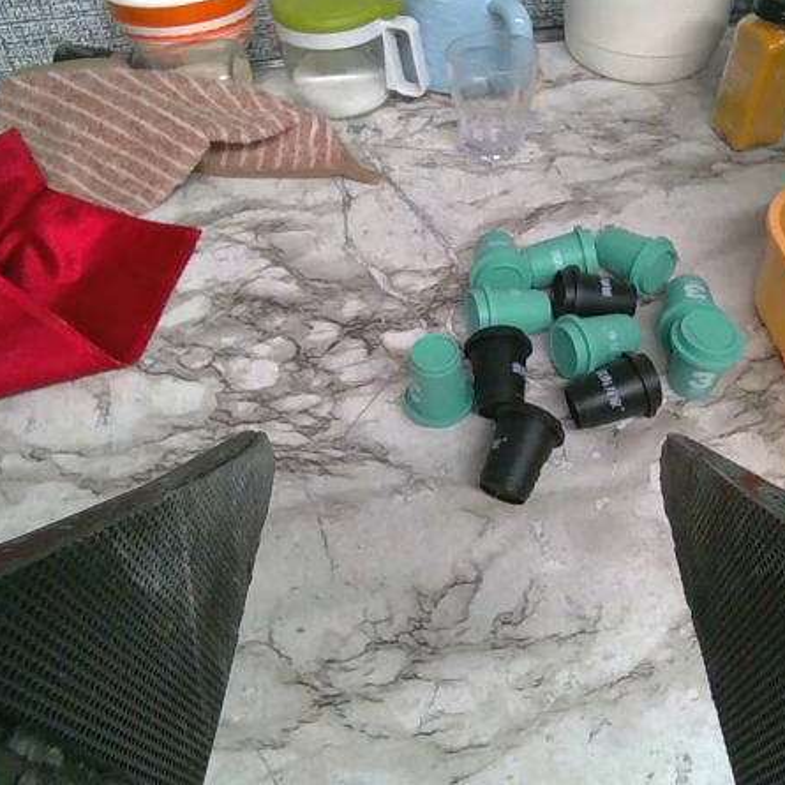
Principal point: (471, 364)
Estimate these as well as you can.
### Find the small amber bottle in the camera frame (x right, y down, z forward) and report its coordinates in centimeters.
(19.9, -21.2, 44.6)

